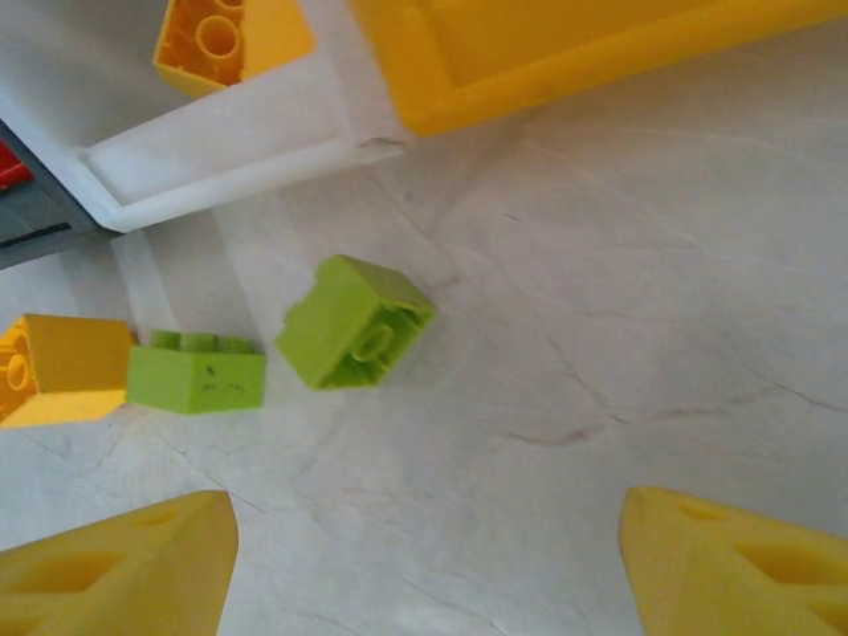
in the image, relative to the white container located at (142, 153), is the lime green lego located at (363, 312) left or right? -> right
For the yellow lego located at (62, 365), the stationary target, which direction must the lime green lego located at (363, 312) be moved horizontally in the image? -> left
Which direction on screen, down or up, brings the lime green lego located at (363, 312) to the white container located at (142, 153)? -> up
